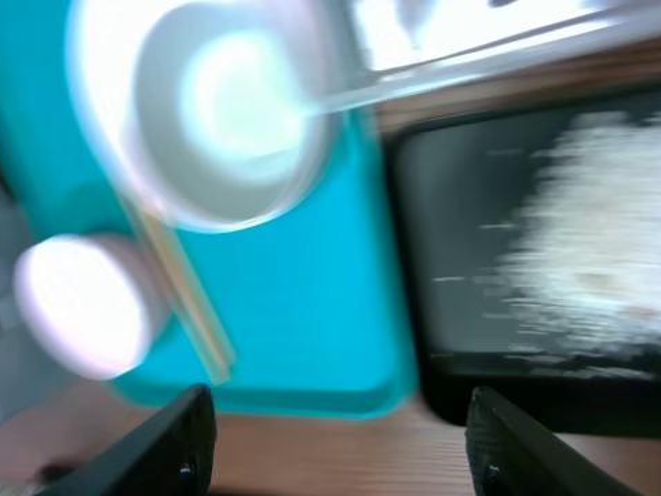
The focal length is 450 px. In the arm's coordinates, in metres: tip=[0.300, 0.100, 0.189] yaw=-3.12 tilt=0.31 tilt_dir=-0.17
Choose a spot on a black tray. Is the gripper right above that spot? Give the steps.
Black tray: at (463, 160)
Spot straight below the gripper: (437, 191)
Offset right in the image ≈ 0.013 m
Offset up in the image ≈ 0.020 m
Image right, in the arm's axes = (cos(yaw), sin(yaw)) = (cos(-3.12), sin(-3.12)) = (-1.000, -0.022)
Image up, in the arm's axes = (-sin(yaw), cos(yaw)) = (0.022, -1.000)
Move = offset right × image right + offset up × image up = 0.013 × (-1.000, -0.022) + 0.020 × (0.022, -1.000) = (-0.013, -0.020) m
Goal = tip + move = (0.300, 0.100) + (-0.013, -0.020) = (0.287, 0.080) m
Distance to move = √((-0.013)² + (-0.020)²) = 0.024 m
Lined up (within 0.02 m)? 0.024 ≥ 0.02, so no
